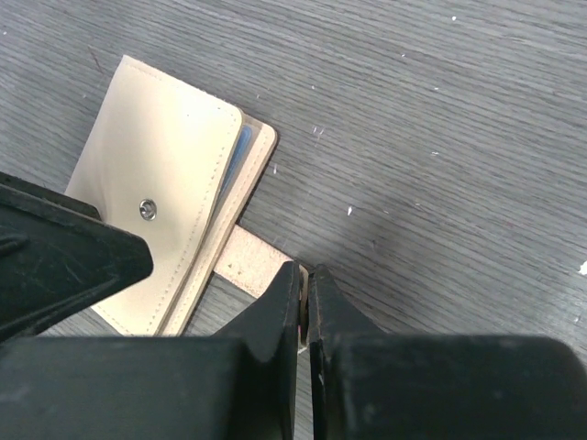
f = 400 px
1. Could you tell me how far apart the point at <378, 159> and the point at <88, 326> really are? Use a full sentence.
The distance of the point at <378, 159> from the point at <88, 326> is about 15.3cm.
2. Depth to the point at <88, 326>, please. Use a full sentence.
Judging by eye, the point at <88, 326> is 18.9cm from the camera.
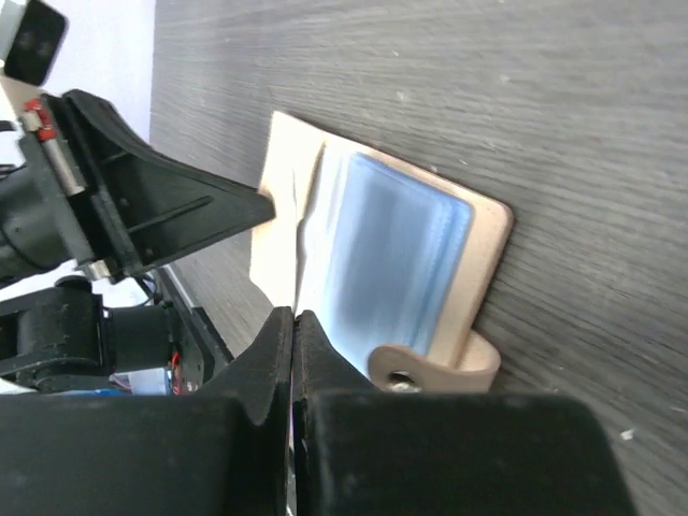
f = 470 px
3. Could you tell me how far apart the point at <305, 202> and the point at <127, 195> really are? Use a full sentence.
The distance of the point at <305, 202> from the point at <127, 195> is about 9.8cm.
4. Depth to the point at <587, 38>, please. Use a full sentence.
Judging by eye, the point at <587, 38> is 12.0cm from the camera.
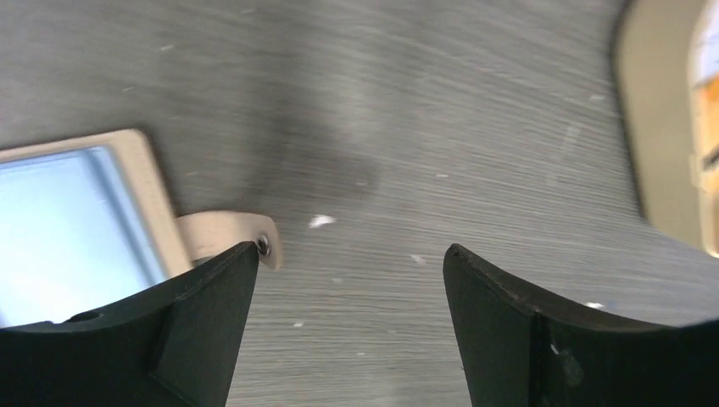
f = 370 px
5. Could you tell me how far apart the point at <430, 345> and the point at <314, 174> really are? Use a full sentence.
The distance of the point at <430, 345> from the point at <314, 174> is about 14.8cm.
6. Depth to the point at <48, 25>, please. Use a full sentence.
Judging by eye, the point at <48, 25> is 12.3cm from the camera.
